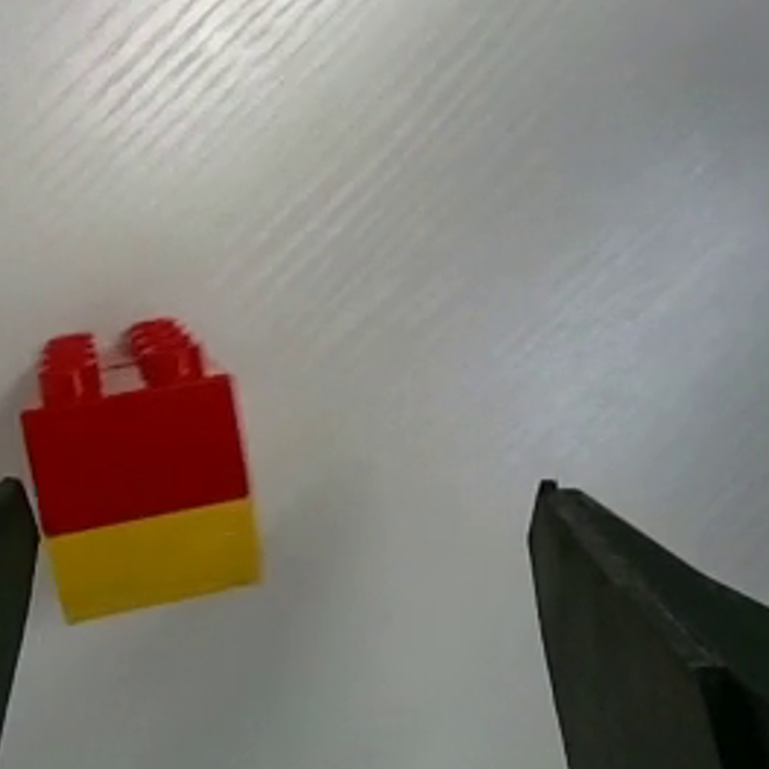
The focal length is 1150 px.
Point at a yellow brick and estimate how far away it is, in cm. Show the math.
Location: (179, 557)
Opposite edges: (56, 581), (260, 540)
Size in pixels = √((260 - 56)² + (581 - 540)²) = 208 px
True size ≈ 3.1 cm
Depth = focal length · true size / size in pixels = 1150 · 3.1 / 208 = 17.1 cm
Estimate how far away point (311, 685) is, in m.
0.243
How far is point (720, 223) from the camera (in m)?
0.249
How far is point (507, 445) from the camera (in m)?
0.245
